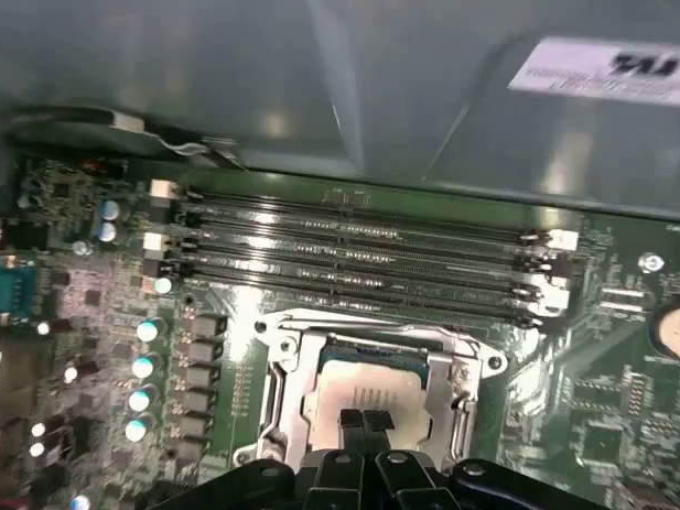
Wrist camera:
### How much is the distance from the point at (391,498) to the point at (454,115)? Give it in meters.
0.086 m

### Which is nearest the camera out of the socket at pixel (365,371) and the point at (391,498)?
the point at (391,498)

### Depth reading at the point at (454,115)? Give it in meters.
0.091 m

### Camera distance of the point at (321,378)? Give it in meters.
0.173 m

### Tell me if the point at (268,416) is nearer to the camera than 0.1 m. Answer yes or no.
no

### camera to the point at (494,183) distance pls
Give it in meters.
0.155 m

